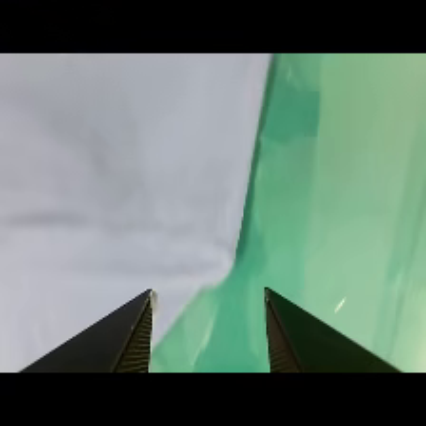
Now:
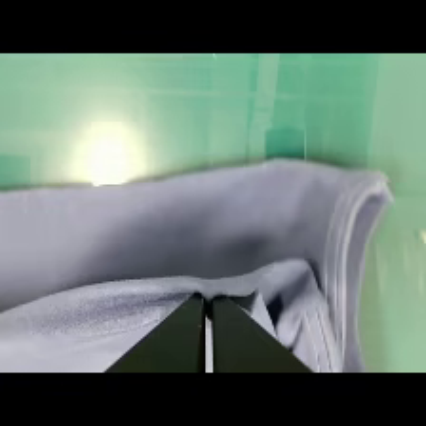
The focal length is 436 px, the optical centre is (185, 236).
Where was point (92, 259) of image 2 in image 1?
out of view
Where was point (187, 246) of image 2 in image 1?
out of view
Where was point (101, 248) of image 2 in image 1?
out of view
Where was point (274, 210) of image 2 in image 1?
out of view
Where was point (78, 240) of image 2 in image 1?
out of view
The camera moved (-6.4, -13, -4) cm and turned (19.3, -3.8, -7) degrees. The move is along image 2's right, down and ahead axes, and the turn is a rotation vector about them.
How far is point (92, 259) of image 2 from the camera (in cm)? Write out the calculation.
Same point in image 1: out of view, so can't triangulate
Depth ≈ 25.4 cm
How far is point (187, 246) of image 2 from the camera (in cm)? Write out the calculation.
Same point in image 1: out of view, so can't triangulate
Depth ≈ 24.9 cm
